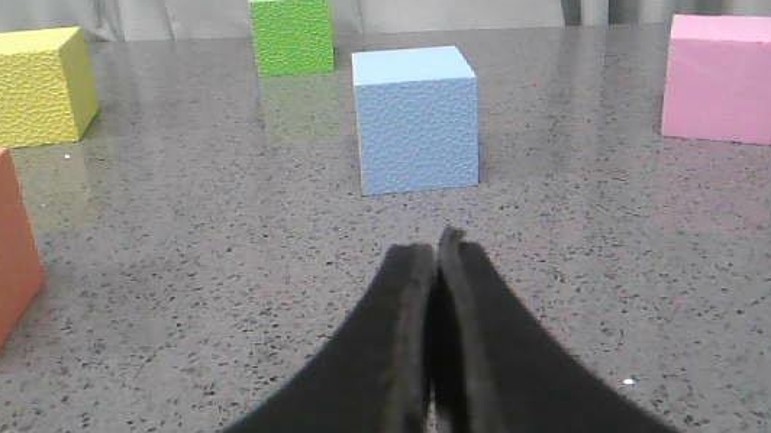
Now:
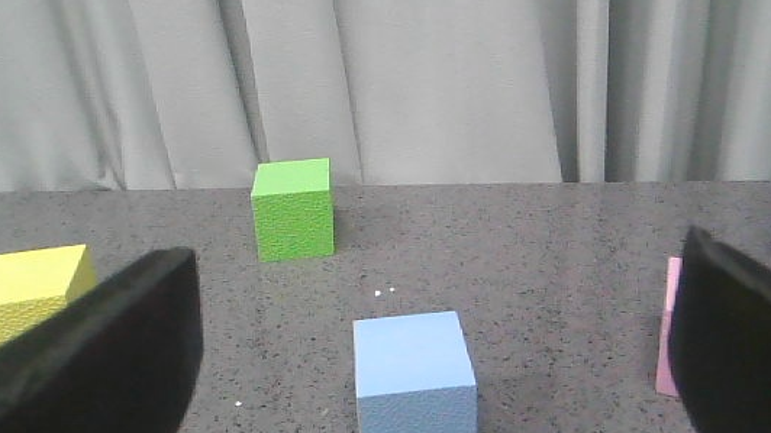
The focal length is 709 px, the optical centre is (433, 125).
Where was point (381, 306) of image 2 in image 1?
hidden
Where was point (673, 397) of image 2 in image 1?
[678, 137]
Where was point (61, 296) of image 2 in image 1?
[53, 50]
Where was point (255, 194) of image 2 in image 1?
[253, 0]
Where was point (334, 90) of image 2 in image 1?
out of view
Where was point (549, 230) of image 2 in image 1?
[552, 52]
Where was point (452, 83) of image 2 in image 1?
out of view
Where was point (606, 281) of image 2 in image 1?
[610, 78]
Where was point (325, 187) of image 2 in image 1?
out of view
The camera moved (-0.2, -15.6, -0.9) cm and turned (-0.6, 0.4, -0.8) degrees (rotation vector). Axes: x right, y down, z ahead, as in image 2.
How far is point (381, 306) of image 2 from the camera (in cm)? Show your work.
In image 1: hidden, so can't triangulate
Estimated depth ≈ 51.6 cm
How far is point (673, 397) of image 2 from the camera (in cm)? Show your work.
In image 1: (678, 137)
Lens distortion: small
Corrected for the turn = (678, 137) rotated by (0.6, -0.4, 0.8) degrees = (672, 133)
Shift in y = 133 - 397 = -264 px
Pixels from centre = 133 - 125 = 8 px
Depth = (focal length × move down - pixels from centre × move ahead) / shift = (709 × (-15.6) - 8 × (-0.9)) / (-264) = (-11060.4 - (-7.2)) / (-264) = -11053.2 / (-264) = 41.9 cm
